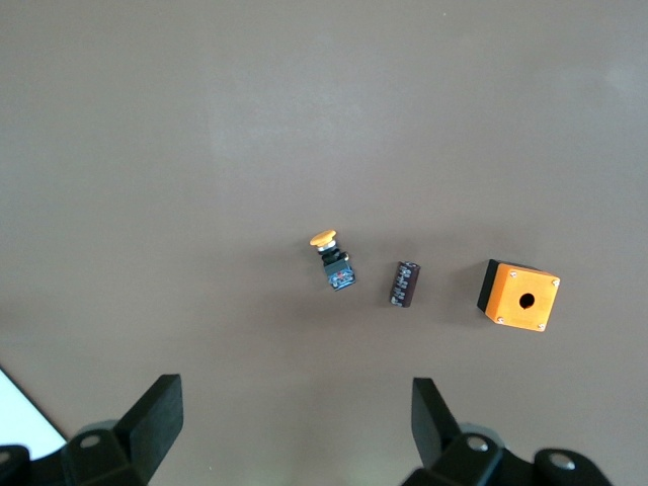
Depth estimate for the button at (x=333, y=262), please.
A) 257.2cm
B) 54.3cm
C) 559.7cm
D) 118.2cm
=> B) 54.3cm
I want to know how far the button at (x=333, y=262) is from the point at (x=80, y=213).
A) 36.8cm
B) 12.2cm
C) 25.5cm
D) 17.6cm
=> A) 36.8cm
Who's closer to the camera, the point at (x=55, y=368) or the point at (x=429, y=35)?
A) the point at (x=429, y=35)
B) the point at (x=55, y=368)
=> A) the point at (x=429, y=35)
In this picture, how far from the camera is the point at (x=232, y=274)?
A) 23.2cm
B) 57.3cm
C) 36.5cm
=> B) 57.3cm
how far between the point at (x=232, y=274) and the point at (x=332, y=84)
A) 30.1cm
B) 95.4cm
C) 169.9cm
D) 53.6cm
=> A) 30.1cm
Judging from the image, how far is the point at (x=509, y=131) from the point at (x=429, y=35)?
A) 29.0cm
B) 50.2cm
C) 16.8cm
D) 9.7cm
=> C) 16.8cm
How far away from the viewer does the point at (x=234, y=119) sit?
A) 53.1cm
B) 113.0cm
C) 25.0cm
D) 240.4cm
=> A) 53.1cm
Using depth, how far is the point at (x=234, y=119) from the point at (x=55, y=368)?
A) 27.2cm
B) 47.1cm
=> B) 47.1cm
